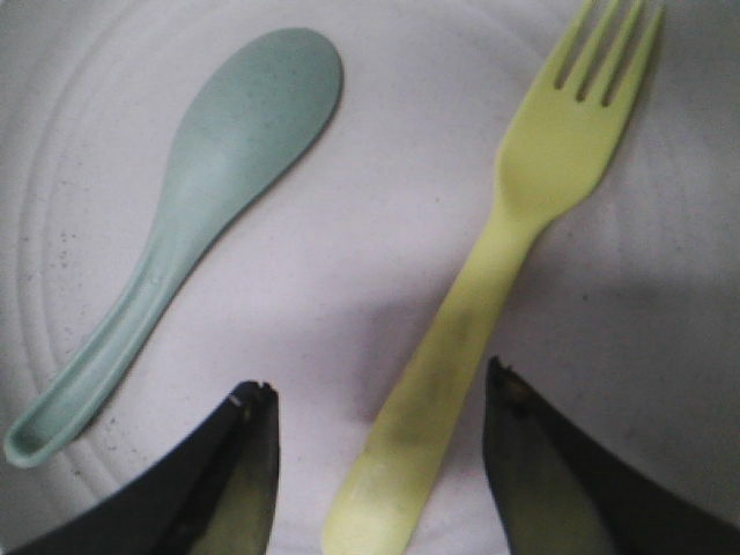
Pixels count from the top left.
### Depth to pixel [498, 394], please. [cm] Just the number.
10.2

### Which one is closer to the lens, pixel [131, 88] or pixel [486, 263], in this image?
pixel [486, 263]

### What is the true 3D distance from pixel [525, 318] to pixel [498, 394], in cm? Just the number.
4.8

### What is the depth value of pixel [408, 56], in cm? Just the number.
15.6

